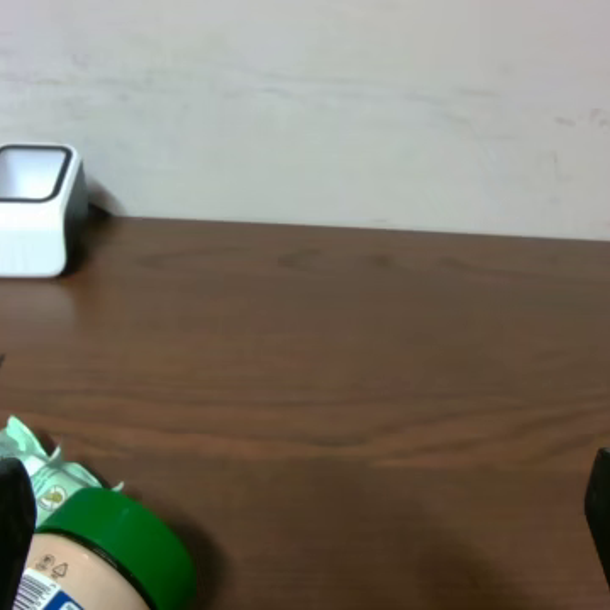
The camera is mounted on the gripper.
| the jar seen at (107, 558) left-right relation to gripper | left |
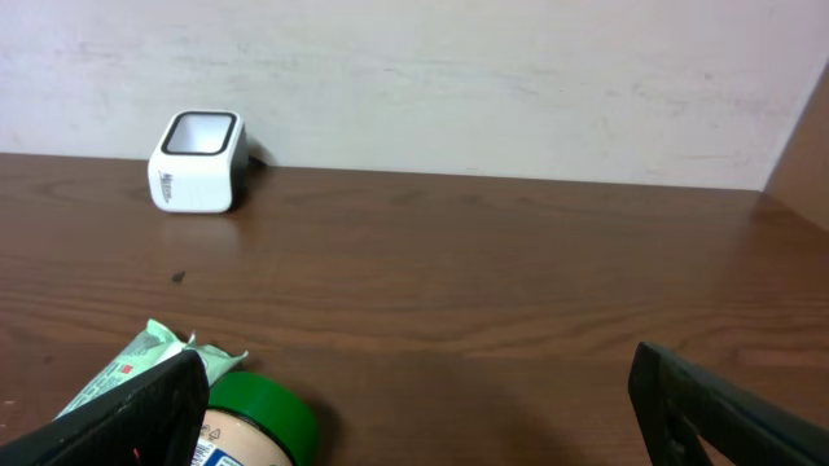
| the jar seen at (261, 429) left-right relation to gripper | left |
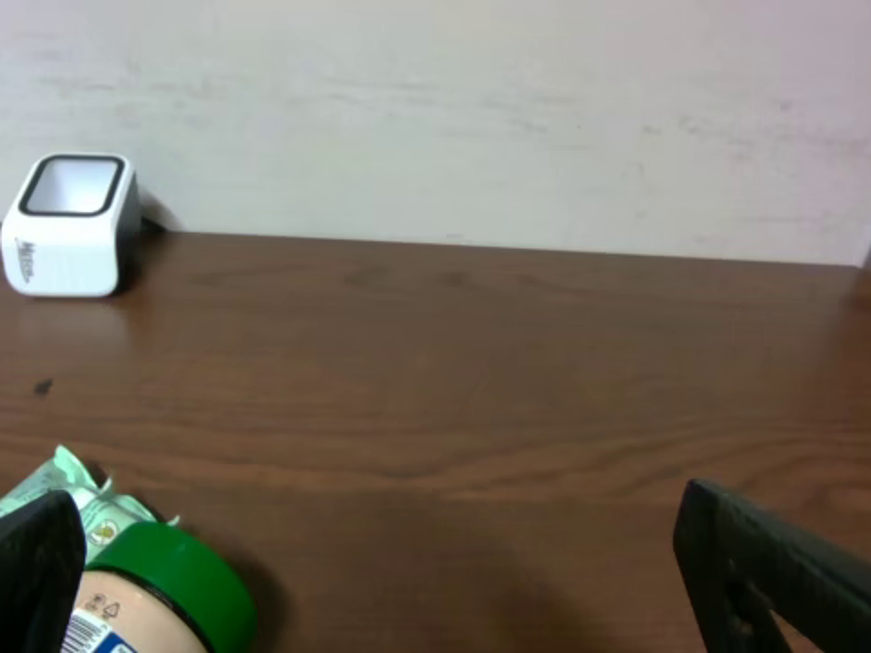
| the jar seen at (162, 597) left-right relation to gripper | left |
